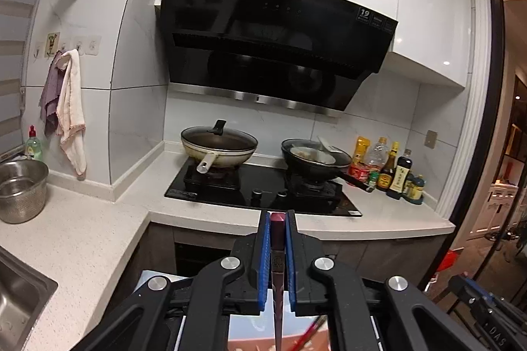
From the black hob near <308, 196>, in which camera directions and by how much does the steel pot near <219, 147> lie? Left/right, up/down, forward/back please. Report lengths in millimetres.
left by 345 / up by 202 / back by 98
Is the steel pot near <219, 147> too wide to grasp if the fingers open to 400 millimeters?
no
